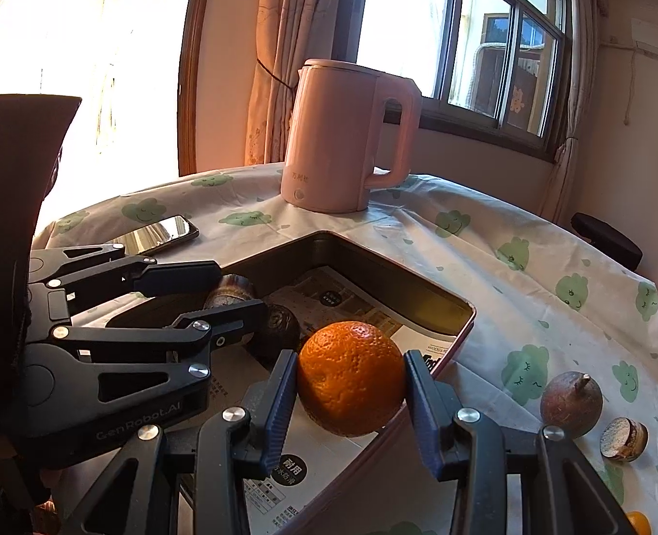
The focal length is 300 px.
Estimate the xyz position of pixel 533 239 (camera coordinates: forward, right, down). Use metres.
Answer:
(0.319, 0.263, -0.039)

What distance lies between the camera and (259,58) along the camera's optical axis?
0.796 meters

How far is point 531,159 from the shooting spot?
1568 millimetres

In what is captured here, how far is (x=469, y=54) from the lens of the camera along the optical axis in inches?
46.40

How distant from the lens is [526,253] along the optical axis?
1.039 feet

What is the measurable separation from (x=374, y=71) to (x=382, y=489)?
42.1 centimetres

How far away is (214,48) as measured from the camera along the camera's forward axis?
0.754 metres

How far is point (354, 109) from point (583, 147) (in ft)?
7.847

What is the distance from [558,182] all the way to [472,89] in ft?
3.302

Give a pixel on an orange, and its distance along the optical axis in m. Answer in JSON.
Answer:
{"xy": [351, 378], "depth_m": 0.096}

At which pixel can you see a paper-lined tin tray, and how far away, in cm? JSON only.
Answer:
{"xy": [396, 281], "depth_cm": 22.9}

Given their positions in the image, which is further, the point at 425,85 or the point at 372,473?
the point at 425,85

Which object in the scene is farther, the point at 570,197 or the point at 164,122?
the point at 570,197

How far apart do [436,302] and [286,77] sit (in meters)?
0.920

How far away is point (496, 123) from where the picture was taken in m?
1.445

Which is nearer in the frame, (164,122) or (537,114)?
(164,122)

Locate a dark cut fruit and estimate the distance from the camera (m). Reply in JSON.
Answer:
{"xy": [230, 289], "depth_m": 0.165}

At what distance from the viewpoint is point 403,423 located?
0.136 metres

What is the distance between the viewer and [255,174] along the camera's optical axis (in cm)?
47.0

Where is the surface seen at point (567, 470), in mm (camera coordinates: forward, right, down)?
(42, 58, 50)
